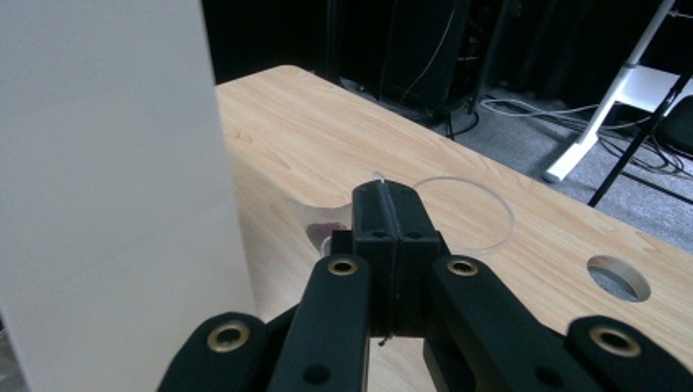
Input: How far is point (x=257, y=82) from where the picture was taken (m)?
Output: about 0.566 m
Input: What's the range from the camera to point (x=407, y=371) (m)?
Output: about 0.242 m
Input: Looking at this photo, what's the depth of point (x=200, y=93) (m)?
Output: about 0.139 m
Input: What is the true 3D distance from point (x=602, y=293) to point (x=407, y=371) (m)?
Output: about 0.191 m
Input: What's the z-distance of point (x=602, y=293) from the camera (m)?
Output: about 0.302 m
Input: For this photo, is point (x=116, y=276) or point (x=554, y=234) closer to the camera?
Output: point (x=116, y=276)
